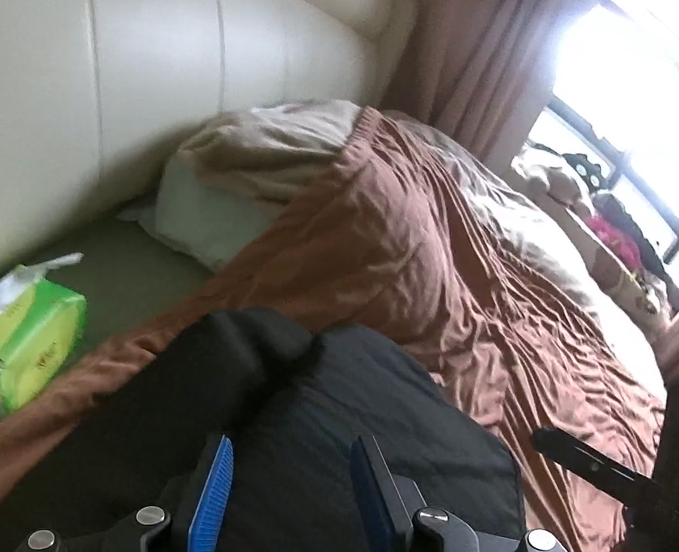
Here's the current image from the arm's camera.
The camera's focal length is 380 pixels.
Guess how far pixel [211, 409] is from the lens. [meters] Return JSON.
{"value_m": 0.18}

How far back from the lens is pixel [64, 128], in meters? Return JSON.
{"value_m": 0.26}

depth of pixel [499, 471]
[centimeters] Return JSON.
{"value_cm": 20}

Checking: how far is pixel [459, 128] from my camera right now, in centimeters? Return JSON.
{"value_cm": 141}

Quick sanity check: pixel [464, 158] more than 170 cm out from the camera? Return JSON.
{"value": false}

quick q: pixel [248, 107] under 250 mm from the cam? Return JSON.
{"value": false}

